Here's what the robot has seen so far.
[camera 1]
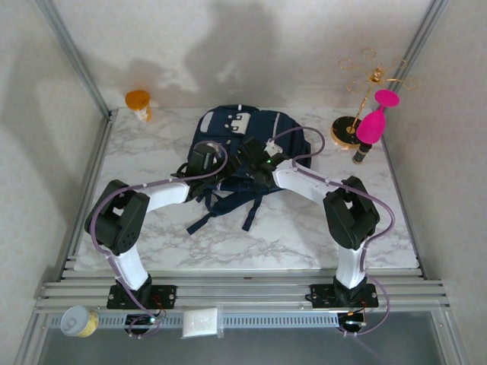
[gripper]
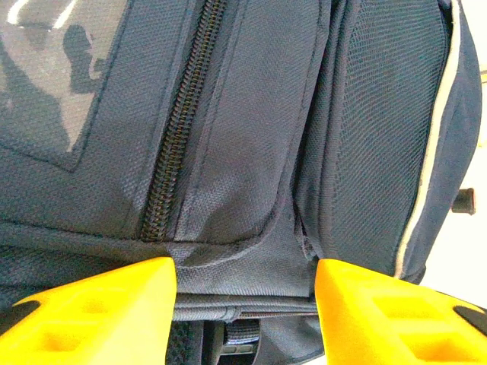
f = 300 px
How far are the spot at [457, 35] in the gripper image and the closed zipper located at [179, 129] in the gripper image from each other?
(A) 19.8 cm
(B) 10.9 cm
(A) 19.8 cm
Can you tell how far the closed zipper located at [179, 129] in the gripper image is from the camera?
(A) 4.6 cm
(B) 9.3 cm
(B) 9.3 cm
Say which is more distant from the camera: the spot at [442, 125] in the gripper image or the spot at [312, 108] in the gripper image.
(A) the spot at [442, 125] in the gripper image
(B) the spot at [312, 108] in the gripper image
(A) the spot at [442, 125] in the gripper image
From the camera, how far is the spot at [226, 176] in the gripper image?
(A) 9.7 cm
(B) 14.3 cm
(A) 9.7 cm
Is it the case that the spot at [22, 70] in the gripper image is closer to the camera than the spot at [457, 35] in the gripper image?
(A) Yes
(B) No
(A) Yes
